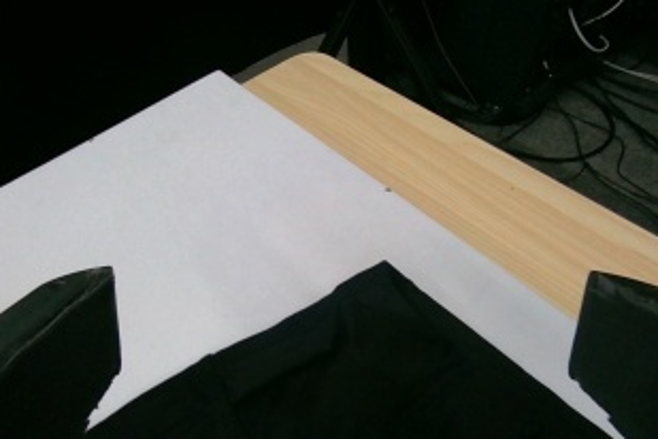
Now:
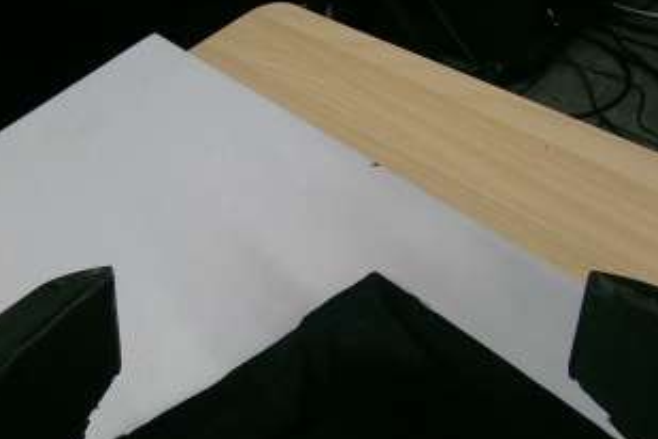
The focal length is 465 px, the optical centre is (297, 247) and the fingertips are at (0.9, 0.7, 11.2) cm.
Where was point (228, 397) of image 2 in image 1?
[284, 333]
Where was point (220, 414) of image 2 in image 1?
[278, 343]
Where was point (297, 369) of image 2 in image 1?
[331, 318]
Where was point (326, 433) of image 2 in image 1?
[348, 359]
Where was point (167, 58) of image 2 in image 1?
[228, 91]
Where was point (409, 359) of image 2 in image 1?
[405, 317]
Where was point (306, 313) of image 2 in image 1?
[337, 284]
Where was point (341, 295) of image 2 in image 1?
[362, 273]
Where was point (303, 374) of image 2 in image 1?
[335, 321]
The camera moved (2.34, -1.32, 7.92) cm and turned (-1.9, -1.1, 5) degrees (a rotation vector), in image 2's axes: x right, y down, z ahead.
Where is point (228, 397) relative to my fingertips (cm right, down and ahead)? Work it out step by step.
Same point in image 1: (284, 333)
Lens distortion: small
With the camera's turn undone = (284, 333) rotated by (1.9, 1.1, -5) degrees = (300, 318)
Shift in y = 318 - 397 = -79 px
Pixels from centre = 318 - 247 = 71 px
Depth = (focal length × move down - pixels from centre × move ahead) / shift = (465 × (-1.32) - 71 × 7.92) / (-79) = (-613.8 - 562.32) / (-79) = -1176.12 / (-79) = 14.9 cm
Right of the camera = (x - centre x) × depth / focal length = (228 - 297) × 14.9 / 465 = -2.2 cm
Down from the camera = (y - centre y) × depth / focal length = (397 - 247) × 14.9 / 465 = 4.8 cm
From the fingertips = (right, down, depth) - fingertips = (-2.2, 4.8, 14.9) - (0.9, 0.7, 11.2) = (-3.1, 4.1, 3.7) cm
Between the fingers? no
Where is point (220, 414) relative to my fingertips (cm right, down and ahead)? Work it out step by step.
Same point in image 1: (278, 343)
Lens distortion: small
With the camera's turn undone = (278, 343) rotated by (1.9, 1.1, -5) degrees = (295, 328)
Shift in y = 328 - 414 = -86 px
Pixels from centre = 328 - 247 = 81 px
Depth = (focal length × move down - pixels from centre × move ahead) / shift = (465 × (-1.32) - 81 × 7.92) / (-86) = (-613.8 - 641.52) / (-86) = -1255.32 / (-86) = 14.6 cm
Right of the camera = (x - centre x) × depth / focal length = (220 - 297) × 14.6 / 465 = -2.4 cm
Down from the camera = (y - centre y) × depth / focal length = (414 - 247) × 14.6 / 465 = 5.2 cm
From the fingertips = (right, down, depth) - fingertips = (-2.4, 5.2, 14.6) - (0.9, 0.7, 11.2) = (-3.3, 4.5, 3.4) cm
Between the fingers? no
